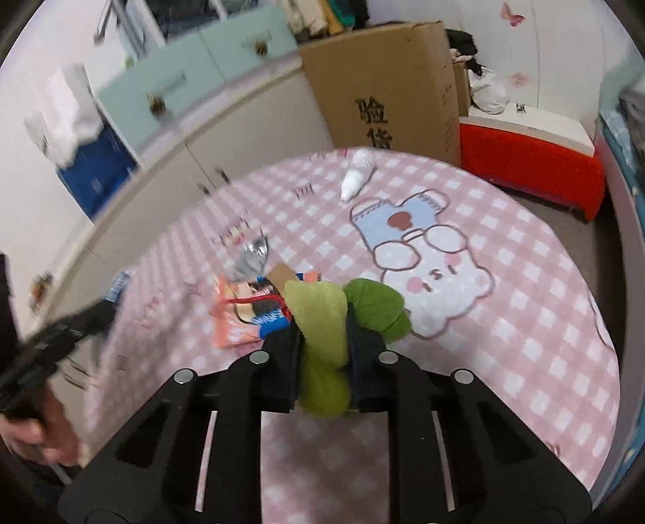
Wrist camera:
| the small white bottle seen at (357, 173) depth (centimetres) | 23 |
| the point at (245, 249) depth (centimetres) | 24 |
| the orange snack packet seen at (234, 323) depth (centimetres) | 18 |
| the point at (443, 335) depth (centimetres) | 13 |
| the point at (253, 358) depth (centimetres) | 8 |
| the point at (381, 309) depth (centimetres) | 12 |
